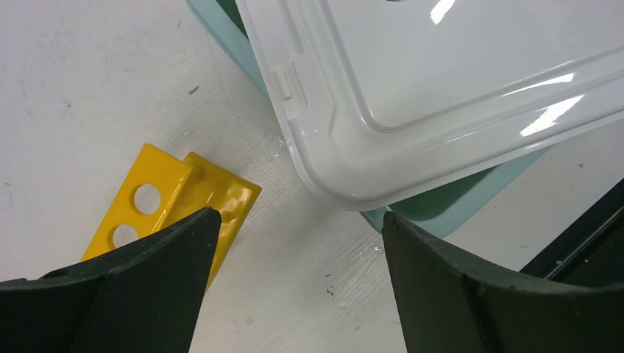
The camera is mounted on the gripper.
Tell me if the point at (104, 224) is farther away than the point at (519, 195). Reply YES or NO.
=> NO
Say how far the point at (558, 252) is from the point at (104, 224). (in cm) Number only.
=> 40.5
closer one? the point at (347, 103) / the point at (293, 189)
=> point at (347, 103)
Taking depth into account, what's the distance between the point at (137, 43) and the point at (96, 102)? (in cm) Number only.
=> 7.0
What's the spatial distance between the point at (293, 189) and the point at (519, 195)? (in cm) Number only.
=> 22.4
What's the depth of the point at (96, 102) in this frame? (in cm) Number only.
=> 31.0
